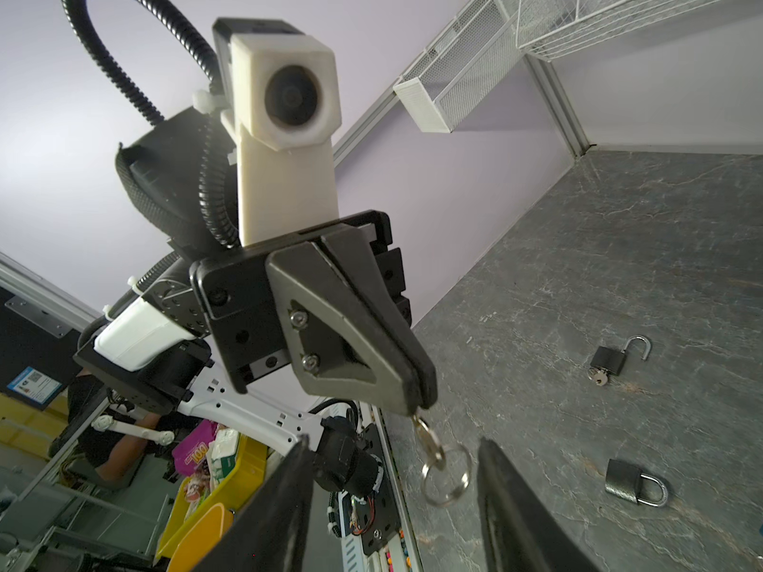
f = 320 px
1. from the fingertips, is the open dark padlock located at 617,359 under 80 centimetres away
Yes.
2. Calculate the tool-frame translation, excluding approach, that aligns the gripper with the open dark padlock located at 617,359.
Right by 28.7 centimetres; down by 18.5 centimetres.
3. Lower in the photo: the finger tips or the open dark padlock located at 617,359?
The finger tips.
